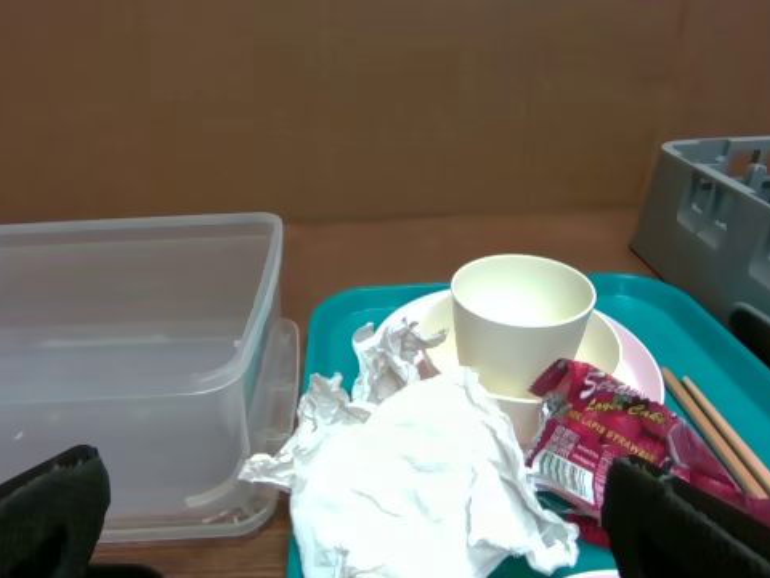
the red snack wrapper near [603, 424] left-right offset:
Right by 0.123 meters
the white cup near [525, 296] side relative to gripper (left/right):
Right
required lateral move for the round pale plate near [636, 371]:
Right
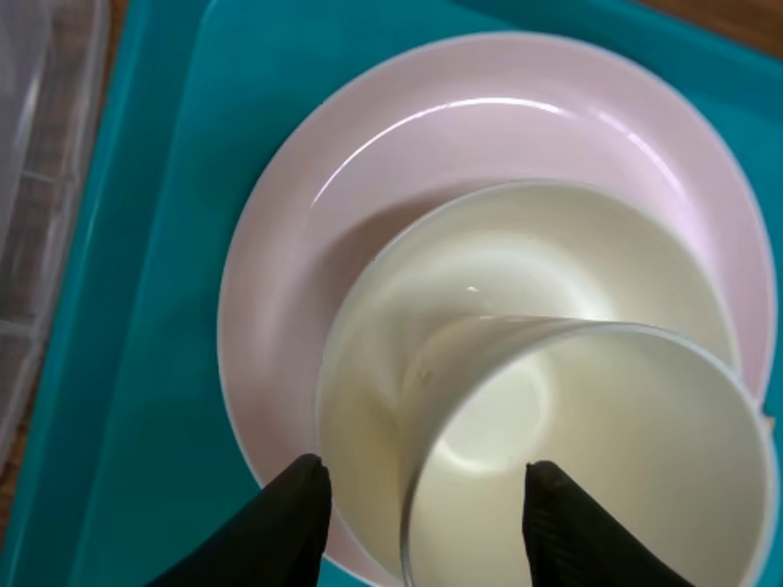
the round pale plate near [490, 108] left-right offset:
Right by 0.020 meters
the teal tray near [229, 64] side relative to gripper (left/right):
Left
